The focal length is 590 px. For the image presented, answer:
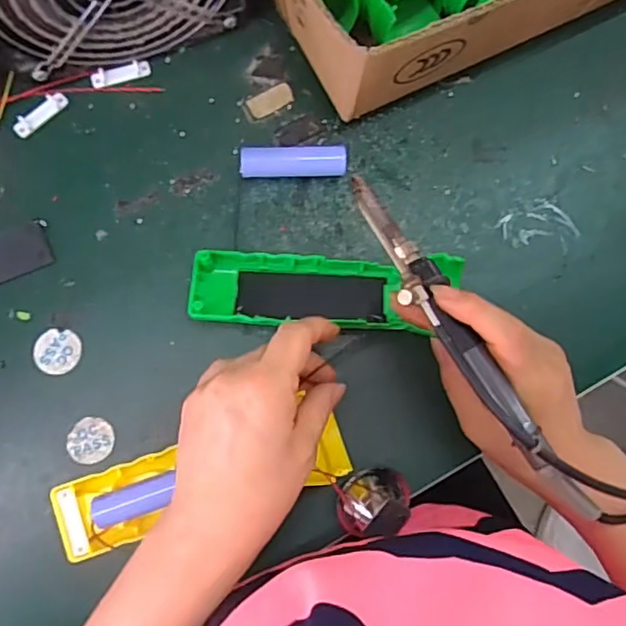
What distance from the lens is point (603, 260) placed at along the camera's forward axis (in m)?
0.393

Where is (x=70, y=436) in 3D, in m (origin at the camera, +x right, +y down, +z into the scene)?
(-0.143, 0.072, 0.350)

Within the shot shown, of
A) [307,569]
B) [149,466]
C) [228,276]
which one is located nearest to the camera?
[307,569]

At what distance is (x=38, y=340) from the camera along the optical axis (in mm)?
357

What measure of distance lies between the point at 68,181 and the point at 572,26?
1.164 ft

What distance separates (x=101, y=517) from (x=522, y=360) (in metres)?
0.234

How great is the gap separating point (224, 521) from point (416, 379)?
0.518 ft

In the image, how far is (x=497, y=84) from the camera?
40.1 cm

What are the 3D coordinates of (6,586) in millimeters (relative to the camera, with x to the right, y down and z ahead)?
(-173, 155, 336)

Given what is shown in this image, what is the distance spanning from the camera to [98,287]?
368 millimetres

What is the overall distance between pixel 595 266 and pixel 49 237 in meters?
0.350

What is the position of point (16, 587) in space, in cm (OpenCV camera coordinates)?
(-16.8, 15.5, 33.6)

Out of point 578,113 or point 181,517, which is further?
point 578,113

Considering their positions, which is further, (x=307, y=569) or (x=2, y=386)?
(x=2, y=386)

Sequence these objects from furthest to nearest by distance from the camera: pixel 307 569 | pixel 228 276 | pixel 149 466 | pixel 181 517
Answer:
pixel 228 276 > pixel 149 466 > pixel 181 517 > pixel 307 569

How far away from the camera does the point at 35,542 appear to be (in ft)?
1.114

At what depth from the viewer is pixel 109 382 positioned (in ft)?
1.179

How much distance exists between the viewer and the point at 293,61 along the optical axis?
39.5 centimetres

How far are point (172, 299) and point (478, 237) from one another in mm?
200

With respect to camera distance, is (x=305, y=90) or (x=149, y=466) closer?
(x=149, y=466)

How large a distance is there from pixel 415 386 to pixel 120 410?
0.589ft

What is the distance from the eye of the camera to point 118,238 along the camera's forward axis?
1.222 ft

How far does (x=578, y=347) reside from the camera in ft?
1.258
